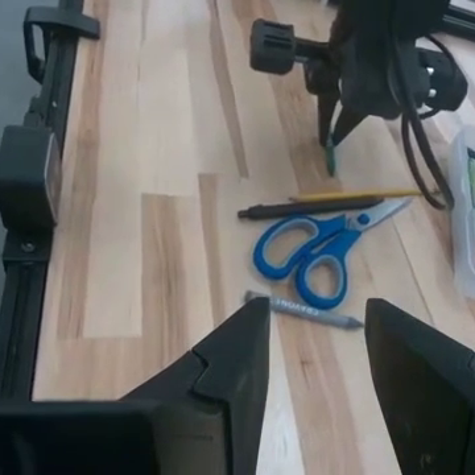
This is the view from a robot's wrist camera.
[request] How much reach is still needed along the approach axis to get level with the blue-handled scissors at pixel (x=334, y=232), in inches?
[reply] 9.0 inches or so.
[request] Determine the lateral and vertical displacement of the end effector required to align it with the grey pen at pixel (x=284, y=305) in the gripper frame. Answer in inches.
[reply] In the gripper's own frame, pointing the fingers straight at the grey pen at pixel (x=284, y=305) calls for a shift of 0.3 inches to the left and 3.6 inches down.
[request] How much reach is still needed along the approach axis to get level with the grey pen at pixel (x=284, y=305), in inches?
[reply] 6.5 inches or so.
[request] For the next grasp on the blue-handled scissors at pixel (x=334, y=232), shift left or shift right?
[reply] From what I can see, right.
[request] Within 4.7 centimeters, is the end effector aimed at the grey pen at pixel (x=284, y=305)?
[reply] no
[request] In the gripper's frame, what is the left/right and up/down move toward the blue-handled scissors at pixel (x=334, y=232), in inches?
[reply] It's 1.3 inches to the right and 2.4 inches down in the gripper's frame.
